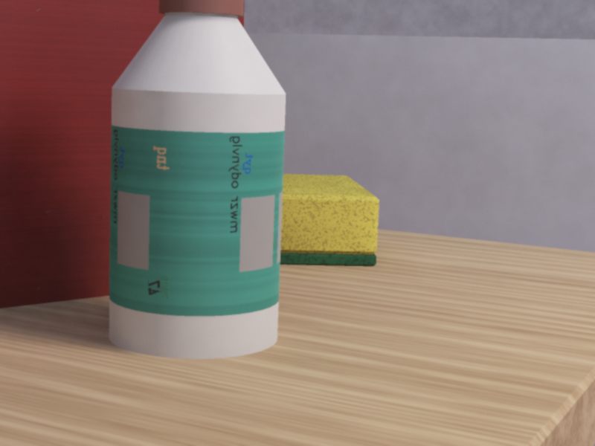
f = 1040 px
**Checking: how far is the spot at <94, 131> from my camera right now (metres)?**
0.437 m

**I'd like the distance from the camera to the spot at <255, 168>. In metres, please.**
0.358 m

**Tell me how far it is between the spot at <576, 301> and the bottle at <196, 189>. In metres, please.**
0.210 m

